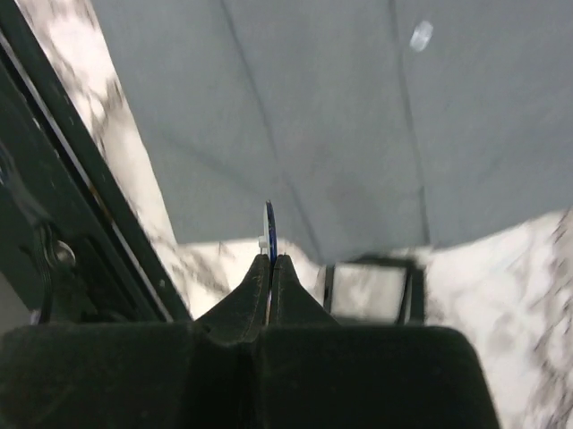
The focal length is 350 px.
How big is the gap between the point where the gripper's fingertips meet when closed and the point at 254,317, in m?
0.067

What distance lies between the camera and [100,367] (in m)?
0.032

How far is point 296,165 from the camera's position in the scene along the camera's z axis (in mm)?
259

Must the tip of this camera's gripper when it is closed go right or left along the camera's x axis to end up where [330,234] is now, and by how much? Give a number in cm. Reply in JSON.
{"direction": "right", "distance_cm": 3.9}

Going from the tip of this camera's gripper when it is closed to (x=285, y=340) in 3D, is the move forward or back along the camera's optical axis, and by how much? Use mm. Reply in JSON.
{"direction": "back", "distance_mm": 116}

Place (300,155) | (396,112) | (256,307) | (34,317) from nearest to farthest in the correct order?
(256,307)
(396,112)
(300,155)
(34,317)

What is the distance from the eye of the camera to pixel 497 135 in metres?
0.230

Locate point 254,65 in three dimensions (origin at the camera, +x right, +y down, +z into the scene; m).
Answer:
(-0.023, -0.102, 0.236)

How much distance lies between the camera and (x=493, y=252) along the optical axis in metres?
0.265

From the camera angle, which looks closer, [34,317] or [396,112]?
[396,112]

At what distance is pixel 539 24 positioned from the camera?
204mm

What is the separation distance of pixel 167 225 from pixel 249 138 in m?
0.105

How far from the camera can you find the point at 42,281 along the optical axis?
32.7 cm

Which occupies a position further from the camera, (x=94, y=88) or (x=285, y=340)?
(x=94, y=88)

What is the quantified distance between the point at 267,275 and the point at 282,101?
160mm

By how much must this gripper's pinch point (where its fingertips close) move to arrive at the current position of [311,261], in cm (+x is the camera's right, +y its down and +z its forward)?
(2.4, 1.7, 14.0)

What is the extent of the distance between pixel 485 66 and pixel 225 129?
0.176 metres

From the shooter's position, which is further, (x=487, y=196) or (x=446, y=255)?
(x=446, y=255)

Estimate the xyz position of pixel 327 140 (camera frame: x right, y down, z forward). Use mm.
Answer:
(27, -54, 249)

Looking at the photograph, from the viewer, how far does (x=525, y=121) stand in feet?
0.734

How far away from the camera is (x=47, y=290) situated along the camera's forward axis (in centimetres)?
32.9

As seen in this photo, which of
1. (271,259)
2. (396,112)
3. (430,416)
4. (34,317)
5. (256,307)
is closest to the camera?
(430,416)

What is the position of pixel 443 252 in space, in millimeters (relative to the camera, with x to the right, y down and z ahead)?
(120, 28, 271)

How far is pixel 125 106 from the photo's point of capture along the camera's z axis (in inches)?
10.31

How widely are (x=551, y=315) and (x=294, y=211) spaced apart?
22.2cm

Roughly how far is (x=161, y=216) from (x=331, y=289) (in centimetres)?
15.5

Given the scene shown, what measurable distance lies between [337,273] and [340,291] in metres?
0.017
